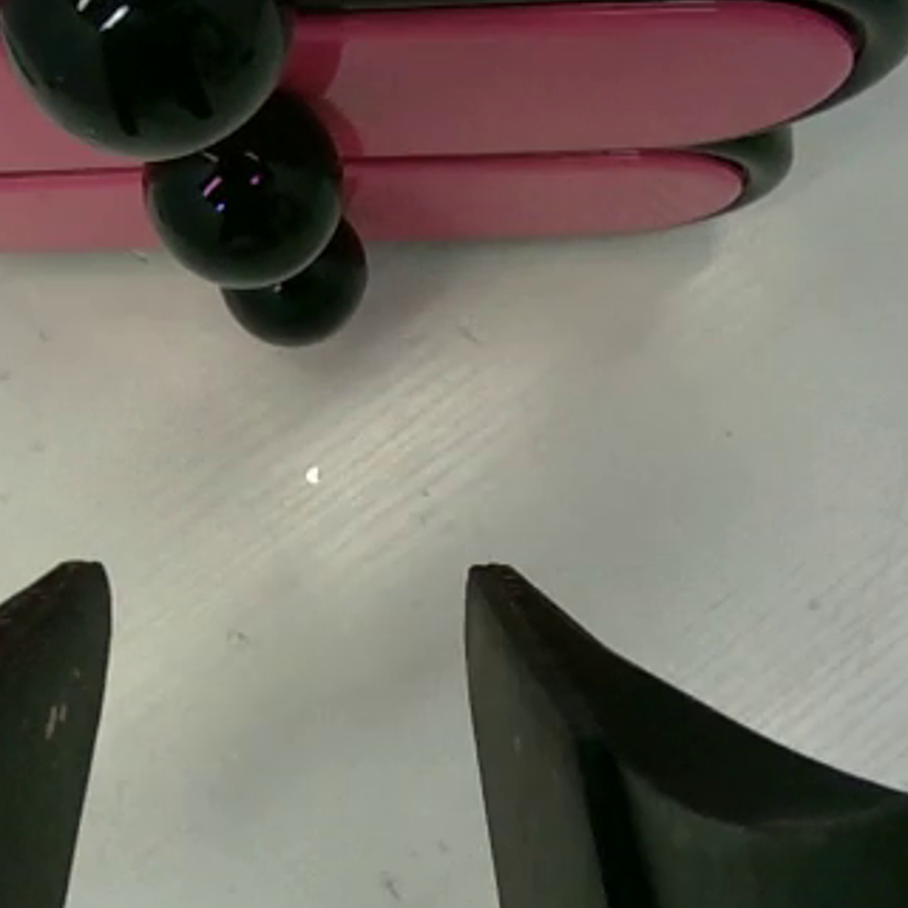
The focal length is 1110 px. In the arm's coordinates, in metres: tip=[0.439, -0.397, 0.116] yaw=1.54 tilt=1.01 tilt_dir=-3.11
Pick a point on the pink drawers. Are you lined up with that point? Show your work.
Pink drawers: pixel (546, 66)
Spot straight below the gripper: (349, 593)
Error right in the picture ~ 0.037 m
Error up in the picture ~ 0.072 m
Picture right, in the arm's axes = (cos(yaw), sin(yaw)) = (cos(1.54), sin(1.54)) = (0.031, 1.000)
Picture up, in the arm's axes = (-sin(yaw), cos(yaw)) = (-1.000, 0.031)
Move = error right * picture right + error up * picture up = 0.037 * (0.031, 1.000) + 0.072 * (-1.000, 0.031) = (-0.071, 0.039) m
Goal = tip + move = (0.439, -0.397) + (-0.071, 0.039) = (0.368, -0.358) m
Distance to move = sqrt((-0.071)**2 + 0.039**2) = 0.081 m
Lined up (within 0.02 m)? 0.081 >= 0.02, so no
